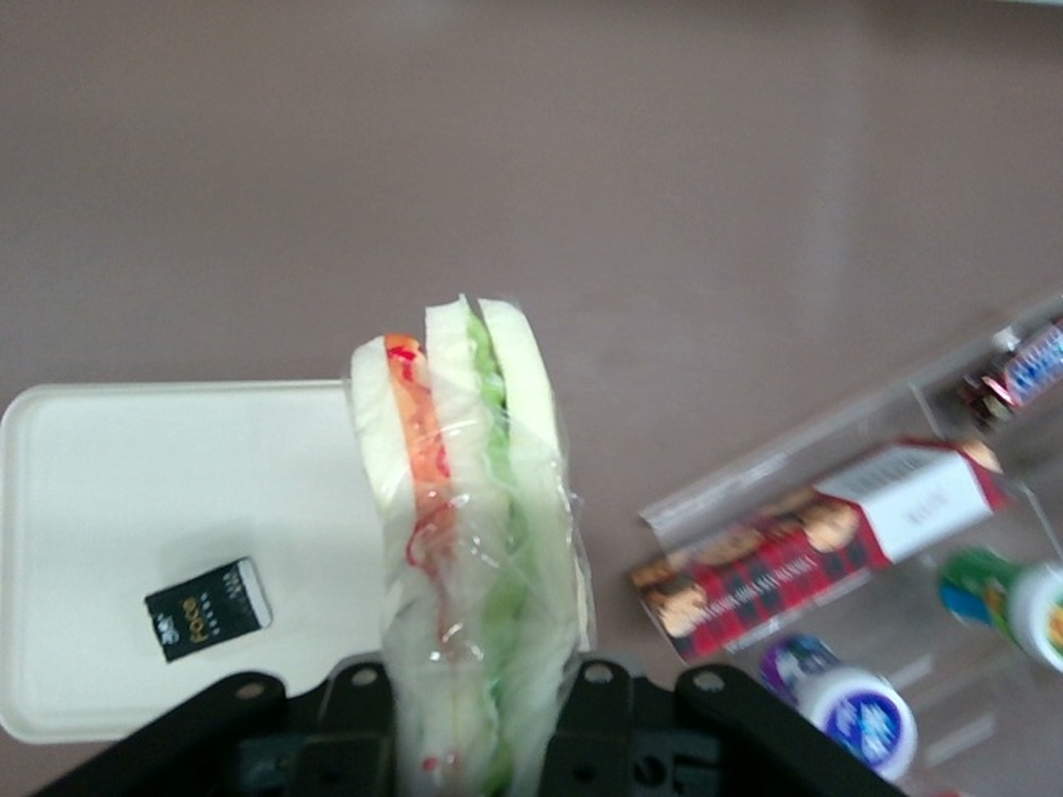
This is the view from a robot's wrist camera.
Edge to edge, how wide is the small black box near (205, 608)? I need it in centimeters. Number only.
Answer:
5.2
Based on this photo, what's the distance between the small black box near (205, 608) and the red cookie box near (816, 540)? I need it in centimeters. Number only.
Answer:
42.8
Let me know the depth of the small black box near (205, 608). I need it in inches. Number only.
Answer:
18.3
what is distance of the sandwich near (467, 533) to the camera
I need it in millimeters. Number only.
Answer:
122
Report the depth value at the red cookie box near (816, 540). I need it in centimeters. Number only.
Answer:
40.0
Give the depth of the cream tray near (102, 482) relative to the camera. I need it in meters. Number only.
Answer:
0.496
